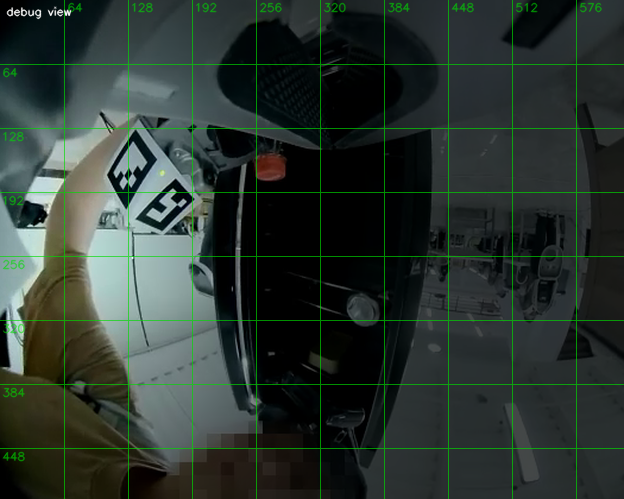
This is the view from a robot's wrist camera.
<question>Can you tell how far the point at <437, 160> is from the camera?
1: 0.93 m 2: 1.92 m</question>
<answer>1: 0.93 m</answer>
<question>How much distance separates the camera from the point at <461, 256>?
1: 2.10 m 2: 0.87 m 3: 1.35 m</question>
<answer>1: 2.10 m</answer>
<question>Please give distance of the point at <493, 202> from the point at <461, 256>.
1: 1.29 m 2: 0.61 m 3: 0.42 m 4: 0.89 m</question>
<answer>4: 0.89 m</answer>
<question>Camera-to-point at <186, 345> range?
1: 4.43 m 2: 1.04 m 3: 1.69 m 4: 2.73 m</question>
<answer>4: 2.73 m</answer>
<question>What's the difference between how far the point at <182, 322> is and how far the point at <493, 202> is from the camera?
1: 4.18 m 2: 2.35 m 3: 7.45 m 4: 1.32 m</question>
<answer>4: 1.32 m</answer>
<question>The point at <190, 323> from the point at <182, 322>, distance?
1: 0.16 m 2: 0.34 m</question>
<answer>1: 0.16 m</answer>
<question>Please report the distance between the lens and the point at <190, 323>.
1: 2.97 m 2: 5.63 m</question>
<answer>1: 2.97 m</answer>
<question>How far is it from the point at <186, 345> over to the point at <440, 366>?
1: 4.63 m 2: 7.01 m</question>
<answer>1: 4.63 m</answer>
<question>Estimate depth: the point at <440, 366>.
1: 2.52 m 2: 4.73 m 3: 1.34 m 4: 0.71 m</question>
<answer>1: 2.52 m</answer>
